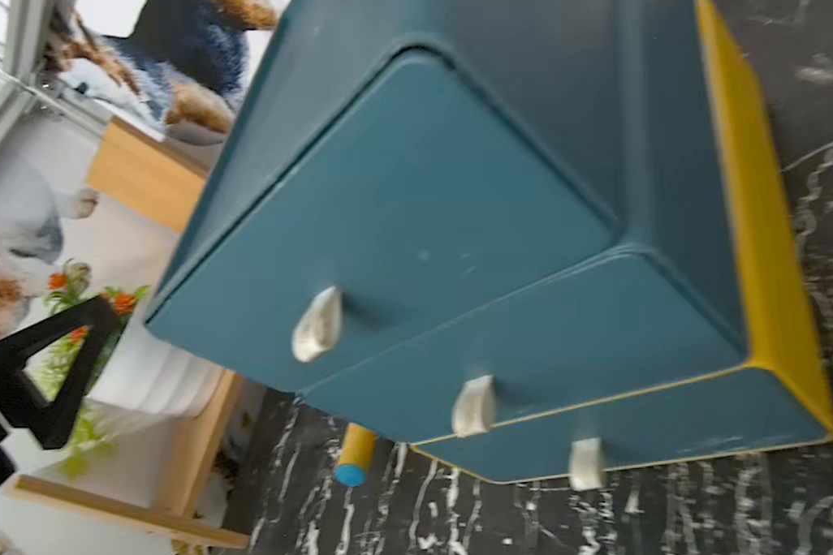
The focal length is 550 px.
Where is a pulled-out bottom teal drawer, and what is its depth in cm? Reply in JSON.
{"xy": [735, 411], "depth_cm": 20.8}
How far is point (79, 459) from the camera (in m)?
0.641
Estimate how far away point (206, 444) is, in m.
0.592
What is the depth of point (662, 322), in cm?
16.7
